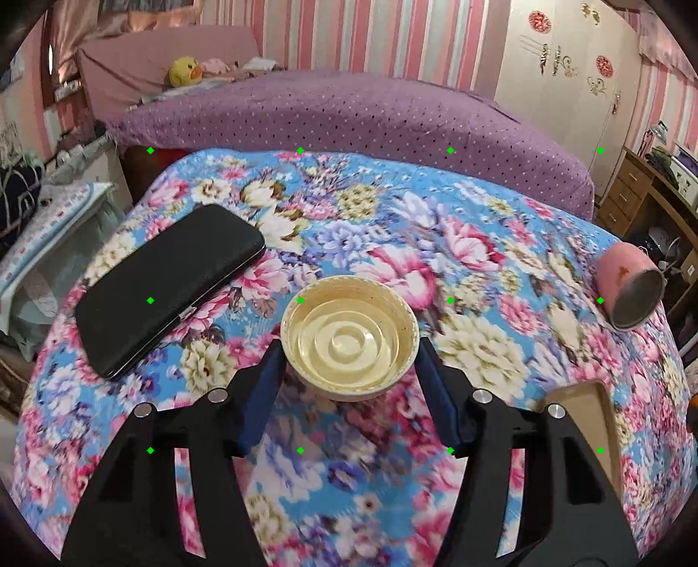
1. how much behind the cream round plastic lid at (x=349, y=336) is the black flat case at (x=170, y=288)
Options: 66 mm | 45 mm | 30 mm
30 mm
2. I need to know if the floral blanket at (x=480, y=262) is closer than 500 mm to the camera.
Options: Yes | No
Yes
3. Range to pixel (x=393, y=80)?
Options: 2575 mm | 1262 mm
1262 mm
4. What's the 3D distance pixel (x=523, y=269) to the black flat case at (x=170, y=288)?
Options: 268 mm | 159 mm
268 mm
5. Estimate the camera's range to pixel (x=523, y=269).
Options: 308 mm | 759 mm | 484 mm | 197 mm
197 mm
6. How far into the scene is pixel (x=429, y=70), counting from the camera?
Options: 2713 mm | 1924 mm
1924 mm
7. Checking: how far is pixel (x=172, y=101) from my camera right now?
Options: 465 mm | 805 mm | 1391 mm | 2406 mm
805 mm
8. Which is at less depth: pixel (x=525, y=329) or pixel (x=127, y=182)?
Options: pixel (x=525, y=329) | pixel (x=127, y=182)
pixel (x=525, y=329)
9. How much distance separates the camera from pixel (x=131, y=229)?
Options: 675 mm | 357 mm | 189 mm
189 mm
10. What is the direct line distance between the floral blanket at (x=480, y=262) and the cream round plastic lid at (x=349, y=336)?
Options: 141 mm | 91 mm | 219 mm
141 mm
